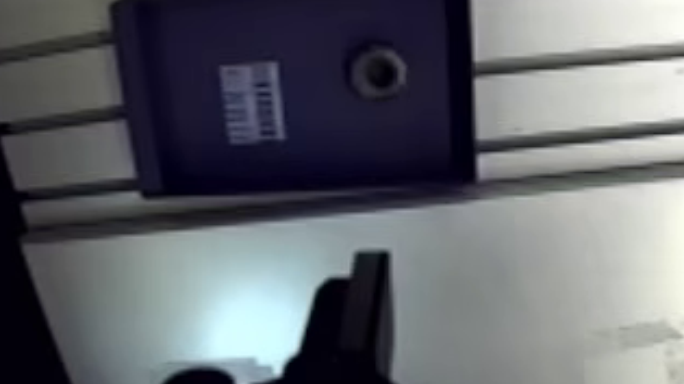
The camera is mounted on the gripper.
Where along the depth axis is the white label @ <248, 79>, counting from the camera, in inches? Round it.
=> 19 in.
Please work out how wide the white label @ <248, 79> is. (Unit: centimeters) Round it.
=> 4 cm.
